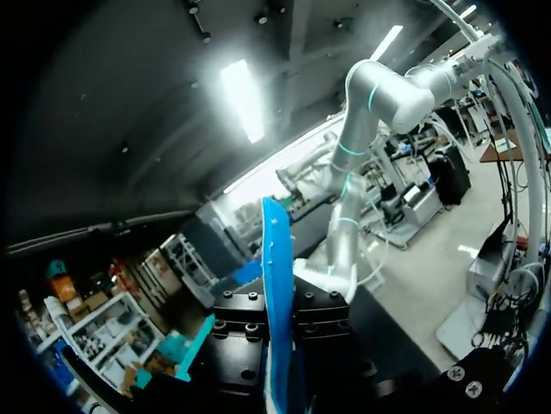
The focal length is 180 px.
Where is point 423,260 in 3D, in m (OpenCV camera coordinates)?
(1.209, 0.413, 1.157)

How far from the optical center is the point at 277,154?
4617 millimetres

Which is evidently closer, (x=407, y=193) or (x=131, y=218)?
(x=407, y=193)

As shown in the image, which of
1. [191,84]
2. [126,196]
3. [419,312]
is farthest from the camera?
[126,196]

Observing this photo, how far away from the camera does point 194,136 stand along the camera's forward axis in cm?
288.6

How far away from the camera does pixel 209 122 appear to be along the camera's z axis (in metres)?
2.795

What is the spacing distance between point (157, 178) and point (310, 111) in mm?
4068

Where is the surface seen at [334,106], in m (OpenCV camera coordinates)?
(1.430, -2.810, 4.119)

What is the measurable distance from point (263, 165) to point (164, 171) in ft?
8.409

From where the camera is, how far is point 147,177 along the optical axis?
2.954m

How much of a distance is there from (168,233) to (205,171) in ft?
6.927

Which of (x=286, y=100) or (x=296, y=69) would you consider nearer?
(x=296, y=69)

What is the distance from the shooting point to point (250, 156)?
4.684 m

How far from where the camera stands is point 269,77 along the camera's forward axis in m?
2.319

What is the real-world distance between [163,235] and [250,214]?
2.642 m

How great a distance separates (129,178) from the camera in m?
2.531

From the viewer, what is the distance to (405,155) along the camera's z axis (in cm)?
177.3
